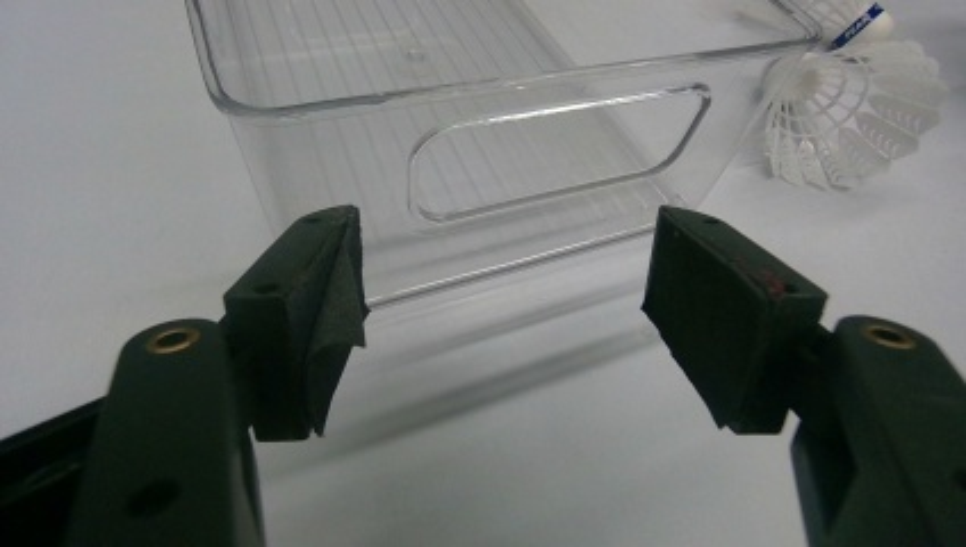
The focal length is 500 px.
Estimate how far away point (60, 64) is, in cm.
20.9
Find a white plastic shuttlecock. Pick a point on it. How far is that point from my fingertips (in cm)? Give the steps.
Where the fingertips would meet: pixel (505, 252), depth ≈ 10.8 cm
White plastic shuttlecock: pixel (853, 108), depth ≈ 22.5 cm
Forward = object depth - fingertip depth = 22.5 - 10.8 = 11.7 cm
Right of the fingertips ≈ 16.5 cm
Down from the fingertips ≈ -7.2 cm
Straight-line distance = √(forward² + right² + down²) = √(11.7² + 16.5² + (-7.2)²) = 21.5 cm
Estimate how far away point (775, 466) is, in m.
0.148
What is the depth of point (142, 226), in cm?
16.7
